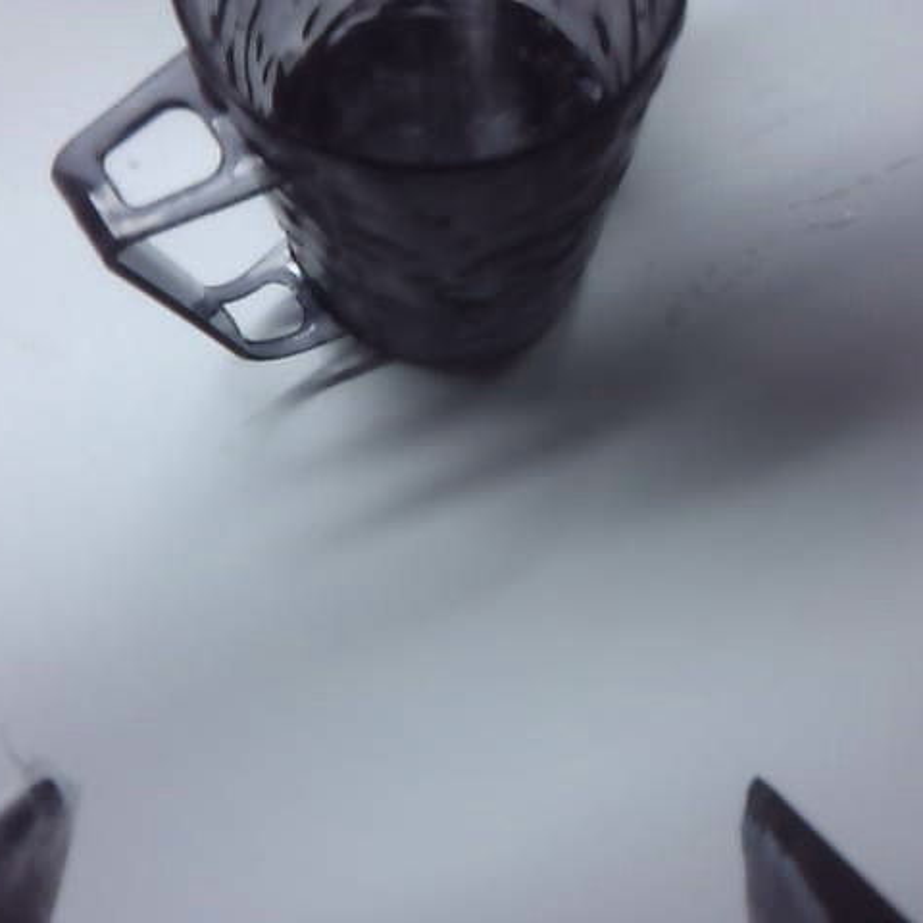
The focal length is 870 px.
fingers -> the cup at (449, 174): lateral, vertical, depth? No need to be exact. Right by 0 centimetres, then up by 6 centimetres, then forward by 6 centimetres
